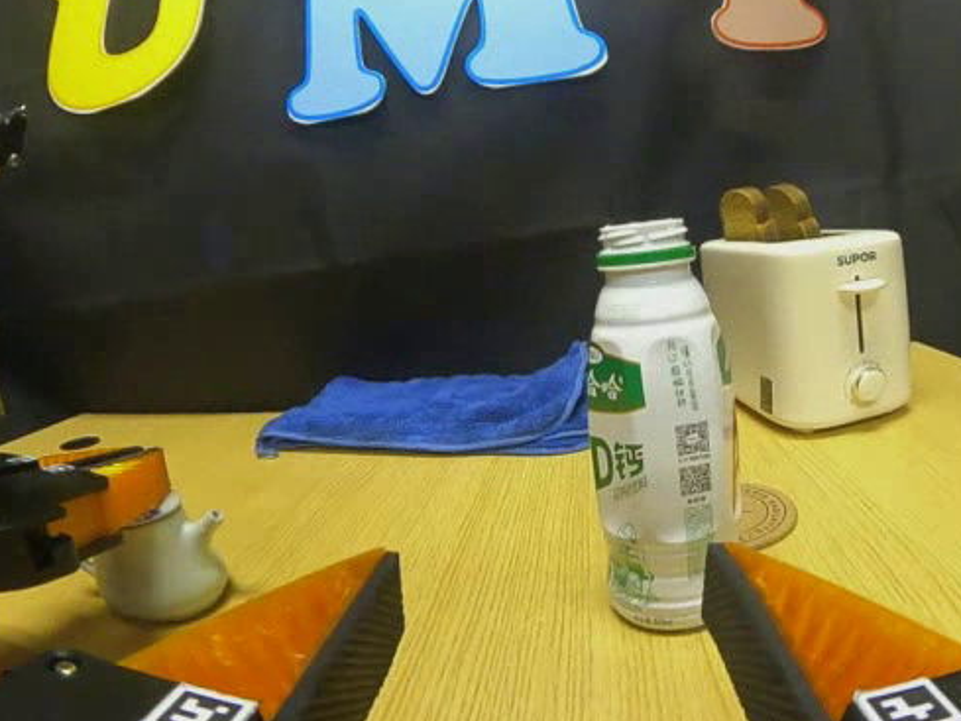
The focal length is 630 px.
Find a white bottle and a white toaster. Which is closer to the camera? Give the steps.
White bottle: at (665, 413), depth ≈ 22.0 cm
White toaster: at (812, 315), depth ≈ 42.3 cm
Depths: 22.0 < 42.3
Closer: white bottle
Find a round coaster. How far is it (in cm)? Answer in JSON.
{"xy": [769, 515], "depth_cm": 32.1}
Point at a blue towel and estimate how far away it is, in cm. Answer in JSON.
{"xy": [437, 413], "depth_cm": 53.6}
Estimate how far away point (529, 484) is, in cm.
43.2
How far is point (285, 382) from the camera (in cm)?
68.5
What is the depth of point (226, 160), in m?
0.633
